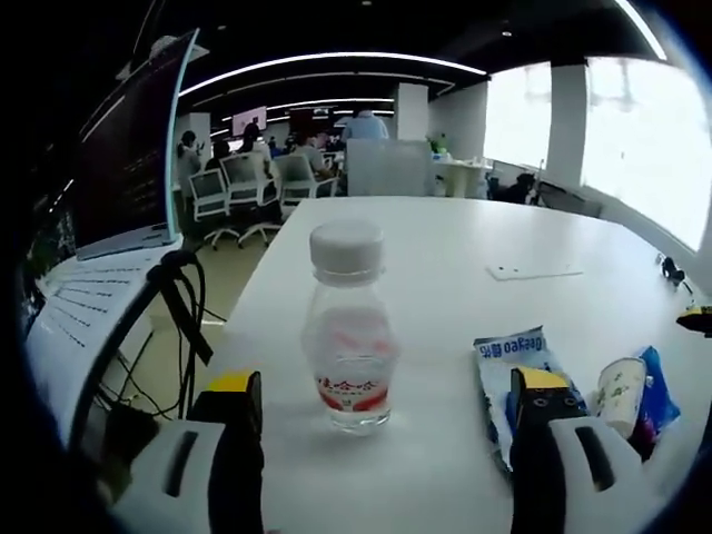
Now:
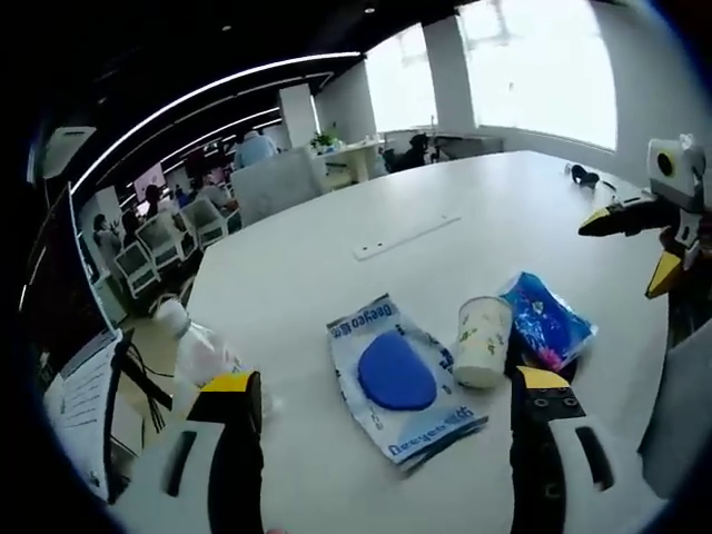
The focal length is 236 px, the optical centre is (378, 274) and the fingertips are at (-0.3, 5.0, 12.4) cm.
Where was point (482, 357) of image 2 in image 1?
[629, 415]
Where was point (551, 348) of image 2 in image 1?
[652, 421]
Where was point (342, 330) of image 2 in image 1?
[492, 351]
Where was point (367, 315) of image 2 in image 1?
[521, 343]
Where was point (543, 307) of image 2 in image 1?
[653, 383]
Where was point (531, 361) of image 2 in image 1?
[638, 428]
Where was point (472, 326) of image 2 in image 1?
[624, 384]
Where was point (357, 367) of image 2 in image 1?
[506, 398]
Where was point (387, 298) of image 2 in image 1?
[541, 331]
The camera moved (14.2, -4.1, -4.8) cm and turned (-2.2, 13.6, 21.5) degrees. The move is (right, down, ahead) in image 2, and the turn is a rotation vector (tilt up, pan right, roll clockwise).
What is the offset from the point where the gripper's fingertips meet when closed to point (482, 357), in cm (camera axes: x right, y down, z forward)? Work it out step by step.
Same point in image 1: (629, 415)
Lens distortion: too large to triangulate
Depth by eye: about 19.0 cm
Right of the camera: about 9.4 cm
Down from the camera: about 7.5 cm
Offset = (right, down, depth) - fingertips = (9.4, 7.5, 19.0) - (-0.3, 5.0, 12.4) = (9.7, 2.5, 6.6) cm
Would closing now pinch that exact spot? no
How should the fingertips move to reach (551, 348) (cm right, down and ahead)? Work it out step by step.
Same point in image 1: (652, 421)
Lens distortion: too large to triangulate
Depth by eye: about 20.4 cm
Right of the camera: about 19.5 cm
Down from the camera: about 8.4 cm
Offset = (right, down, depth) - fingertips = (19.5, 8.4, 20.4) - (-0.3, 5.0, 12.4) = (19.8, 3.4, 8.0) cm
Would closing now pinch that exact spot? no
